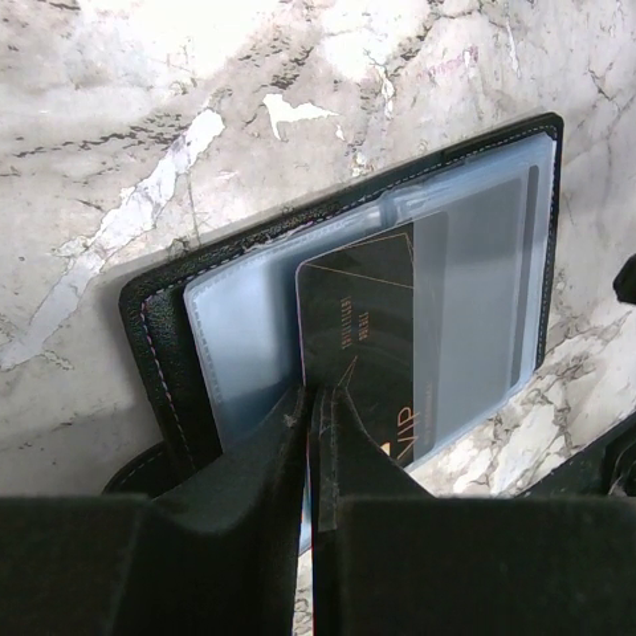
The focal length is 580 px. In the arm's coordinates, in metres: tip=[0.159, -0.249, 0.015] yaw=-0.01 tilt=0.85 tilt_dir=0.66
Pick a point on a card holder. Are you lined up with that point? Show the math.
Card holder: at (154, 308)
Spot straight below the gripper: (290, 383)
Error right in the picture ≈ -0.038 m
Error up in the picture ≈ 0.033 m
Picture right, in the arm's axes = (cos(yaw), sin(yaw)) = (cos(-0.01), sin(-0.01)) = (1.000, -0.010)
Picture up, in the arm's axes = (-sin(yaw), cos(yaw)) = (0.010, 1.000)
Move = error right × picture right + error up × picture up = -0.038 × (1.000, -0.010) + 0.033 × (0.010, 1.000) = (-0.038, 0.033) m
New position = tip + move = (0.159, -0.249) + (-0.038, 0.033) = (0.121, -0.216) m
Distance to move = √((-0.038)² + 0.033²) = 0.050 m
Lined up (within 0.02 m)? 0.050 ≥ 0.02, so no
